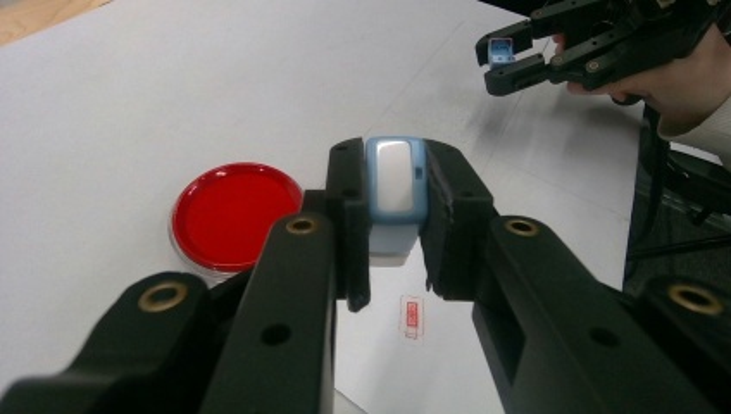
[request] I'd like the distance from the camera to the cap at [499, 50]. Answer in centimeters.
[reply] Approximately 27.3 centimeters
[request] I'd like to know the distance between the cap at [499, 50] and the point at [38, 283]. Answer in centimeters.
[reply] Approximately 32.2 centimeters
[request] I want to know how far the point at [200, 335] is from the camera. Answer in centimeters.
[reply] Approximately 5.9 centimeters
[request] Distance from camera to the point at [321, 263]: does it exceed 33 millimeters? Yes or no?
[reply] Yes
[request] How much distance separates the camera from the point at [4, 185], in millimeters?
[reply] Approximately 229 millimeters
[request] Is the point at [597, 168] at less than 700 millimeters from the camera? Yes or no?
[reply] Yes
